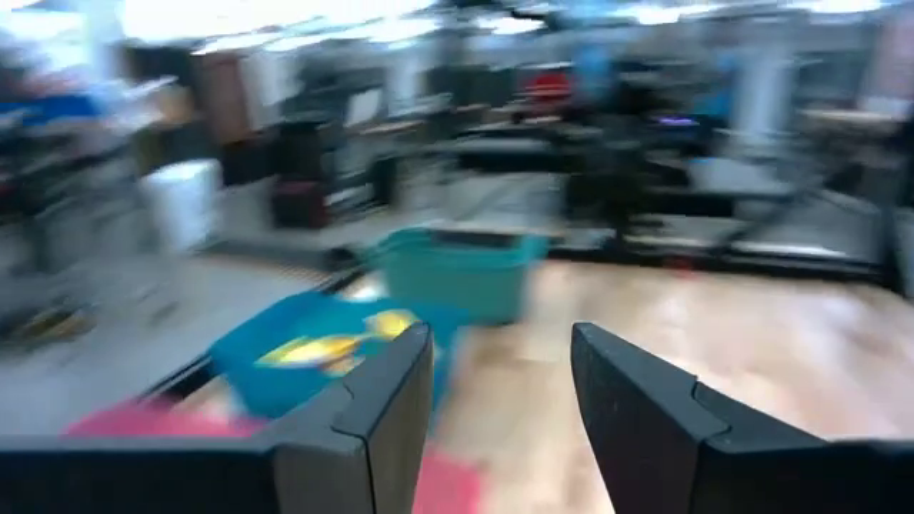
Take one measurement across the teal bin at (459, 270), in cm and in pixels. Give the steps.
Physical size ≈ 16.8 cm
Edges: (382, 271), (527, 281)
Apparent size = sqrt((527 - 382)^2 + (281 - 271)^2) = 145 px
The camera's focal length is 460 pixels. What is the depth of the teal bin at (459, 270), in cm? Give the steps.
Distance from the camera = focal length * physical size / apparent size = 460 * 16.8 / 145 = 53.3 cm
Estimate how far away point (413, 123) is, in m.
3.611
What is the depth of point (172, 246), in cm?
362.2
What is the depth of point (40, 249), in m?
2.842
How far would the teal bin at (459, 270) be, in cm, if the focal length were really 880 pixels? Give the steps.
Distance from the camera = focal length * physical size / apparent size = 880 * 16.8 / 145 = 102.0 cm
